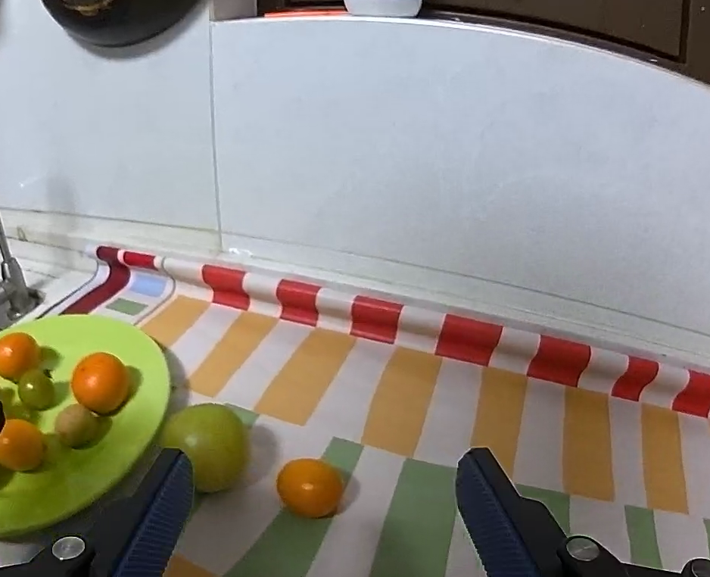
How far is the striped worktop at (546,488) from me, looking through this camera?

The depth at the striped worktop at (546,488) is 250mm.

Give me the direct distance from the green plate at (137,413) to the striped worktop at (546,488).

The vector from the green plate at (137,413) to the striped worktop at (546,488) has a length of 261mm.

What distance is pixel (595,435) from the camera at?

The picture puts pixel (595,435) at a depth of 289mm.

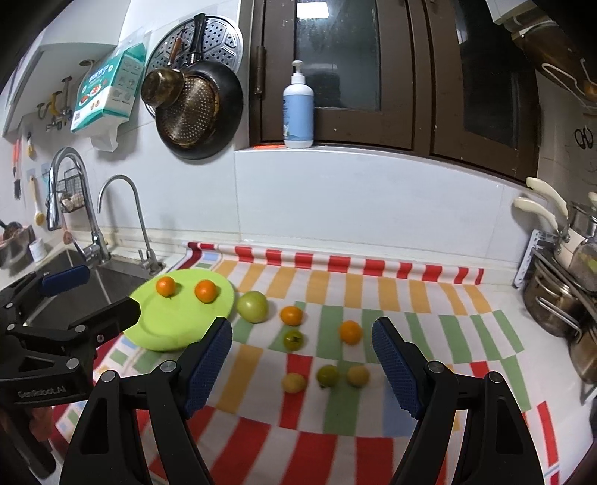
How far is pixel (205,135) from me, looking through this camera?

The depth at pixel (205,135) is 378mm.

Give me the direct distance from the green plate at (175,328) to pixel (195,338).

The vector from the green plate at (175,328) to pixel (195,338) has a length of 58mm.

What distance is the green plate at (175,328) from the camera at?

The picture puts the green plate at (175,328) at a depth of 318mm.

